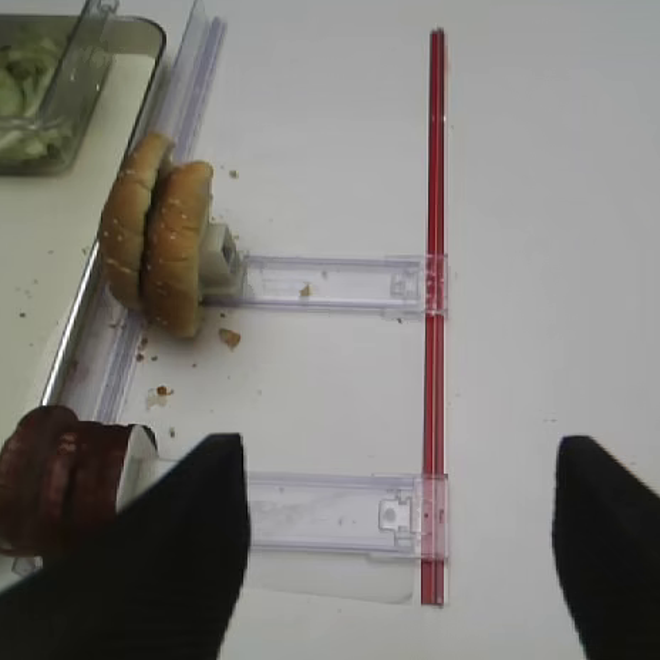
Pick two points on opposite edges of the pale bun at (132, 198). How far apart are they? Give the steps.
True span ≈ 7.8 cm
Opposite edges: (114, 296), (145, 136)
Span in the image = √((145 - 114)² + (296 - 136)²) = 163 px
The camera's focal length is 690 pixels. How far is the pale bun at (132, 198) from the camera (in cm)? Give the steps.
Depth = focal length × true span / span in the image = 690 × 7.8 / 163 = 33.0 cm
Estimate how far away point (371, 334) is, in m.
0.377
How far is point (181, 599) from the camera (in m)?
0.090
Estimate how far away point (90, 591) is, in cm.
7.3
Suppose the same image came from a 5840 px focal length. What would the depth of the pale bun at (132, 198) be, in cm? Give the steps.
Depth = focal length × true span / span in the image = 5840 × 7.8 / 163 = 279.5 cm
